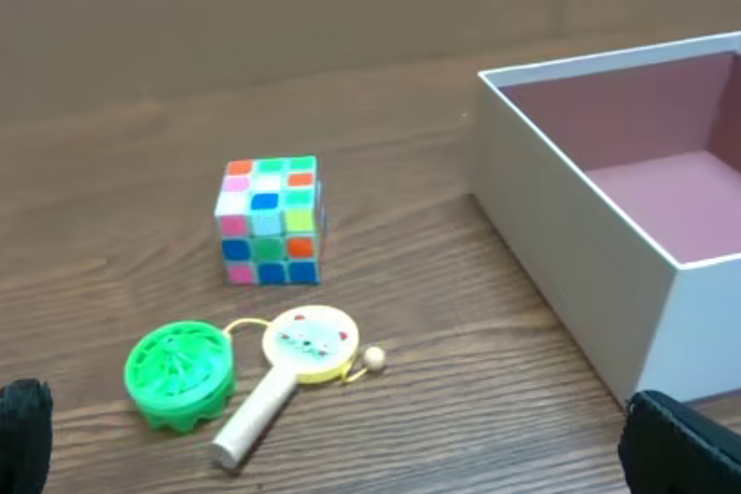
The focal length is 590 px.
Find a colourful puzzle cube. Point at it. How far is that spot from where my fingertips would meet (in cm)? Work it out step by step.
Where the fingertips would meet: pixel (335, 410), depth ≈ 9.5 cm
Colourful puzzle cube: pixel (268, 216), depth ≈ 32.7 cm
Forward = object depth - fingertip depth = 32.7 - 9.5 = 23.2 cm
Right of the fingertips ≈ -4.0 cm
Down from the fingertips ≈ -2.6 cm
Distance = √(forward² + right² + down²) = √(23.2² + (-4.0)² + (-2.6)²) = 23.7 cm
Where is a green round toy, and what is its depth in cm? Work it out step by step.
Pixel: (179, 366)
Edge pixels: (125, 376), (234, 376)
Size in pixels = 234 - 125 = 109 px
Real size ≈ 5.2 cm
Distance = focal length · real size / size in pixels = 590 · 5.2 / 109 = 28.1 cm
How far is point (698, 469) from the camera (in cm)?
7.5
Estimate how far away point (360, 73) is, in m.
0.609
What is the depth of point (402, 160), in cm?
46.6
